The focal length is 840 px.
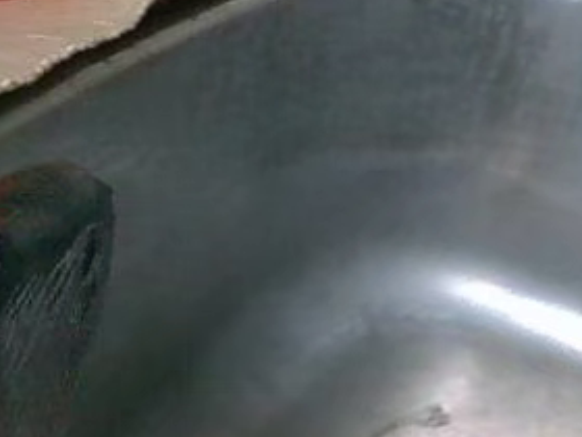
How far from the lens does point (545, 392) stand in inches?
14.79

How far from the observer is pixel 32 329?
0.077 m

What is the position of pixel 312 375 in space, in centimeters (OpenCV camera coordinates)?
(0.9, 6.6, 36.3)

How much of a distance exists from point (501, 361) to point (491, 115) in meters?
0.111

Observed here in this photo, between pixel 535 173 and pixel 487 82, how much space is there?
0.050 metres

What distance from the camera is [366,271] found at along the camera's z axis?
1.253 ft

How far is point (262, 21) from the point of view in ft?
0.924

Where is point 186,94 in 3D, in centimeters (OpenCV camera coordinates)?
(-3.2, -3.8, 25.4)

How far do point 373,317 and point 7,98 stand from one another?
22.8cm

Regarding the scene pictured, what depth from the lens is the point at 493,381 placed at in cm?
37.7

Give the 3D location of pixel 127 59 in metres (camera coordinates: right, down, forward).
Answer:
(-0.043, -0.042, 0.217)

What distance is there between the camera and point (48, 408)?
84 millimetres

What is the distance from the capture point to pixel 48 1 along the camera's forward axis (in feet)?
0.747

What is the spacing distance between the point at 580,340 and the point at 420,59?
153 mm

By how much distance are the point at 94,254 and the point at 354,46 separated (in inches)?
9.89

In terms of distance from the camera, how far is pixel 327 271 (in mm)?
373

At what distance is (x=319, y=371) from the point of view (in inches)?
14.37

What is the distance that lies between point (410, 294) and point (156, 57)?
7.83 inches
